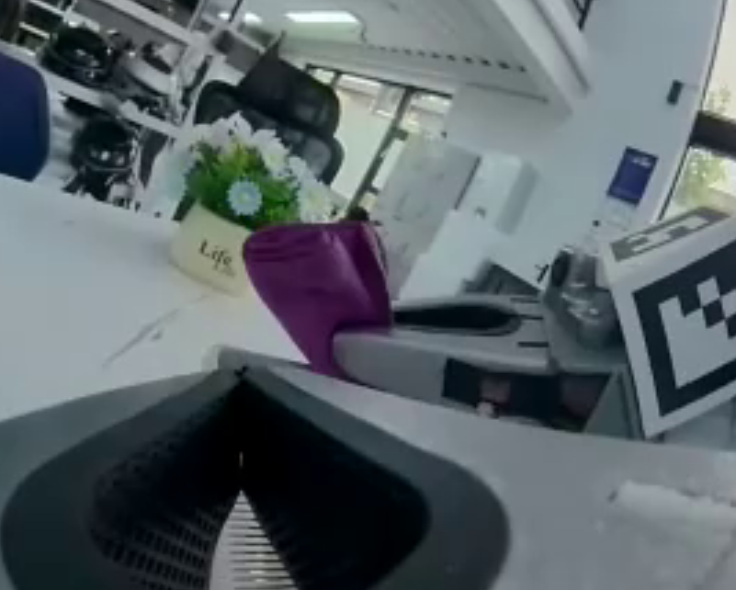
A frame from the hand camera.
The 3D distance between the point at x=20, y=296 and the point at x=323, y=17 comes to 4362 millimetres.
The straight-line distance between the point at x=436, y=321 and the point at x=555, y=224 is 3807 millimetres.
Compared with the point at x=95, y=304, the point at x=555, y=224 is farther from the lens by 3360 millimetres.
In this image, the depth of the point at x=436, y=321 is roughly 252 millimetres.
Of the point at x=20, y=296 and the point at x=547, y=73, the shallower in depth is the point at x=20, y=296.
